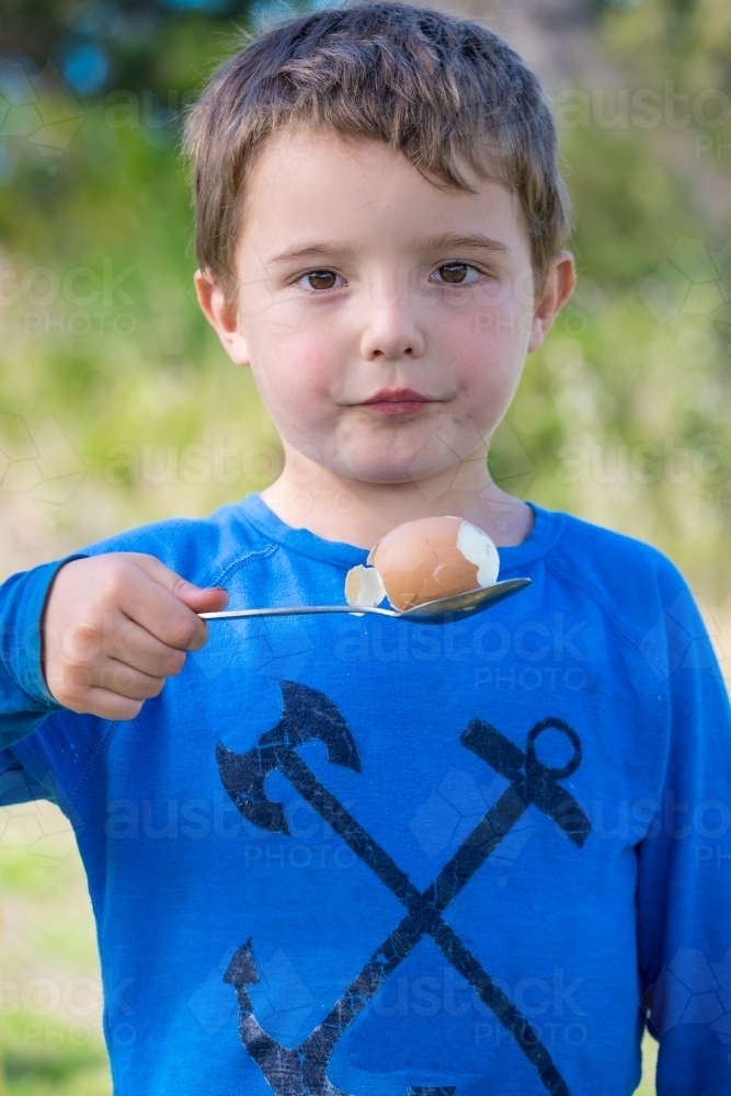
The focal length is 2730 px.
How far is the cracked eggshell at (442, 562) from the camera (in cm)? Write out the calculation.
Edges: (377, 573), (492, 540)
Real span ≈ 4.3 cm
Span in pixels = √((492 − 377)² + (573 − 540)²) = 120 px
Depth = focal length × real span ÷ span in pixels = 2730 × 4.3 ÷ 120 = 97.8 cm
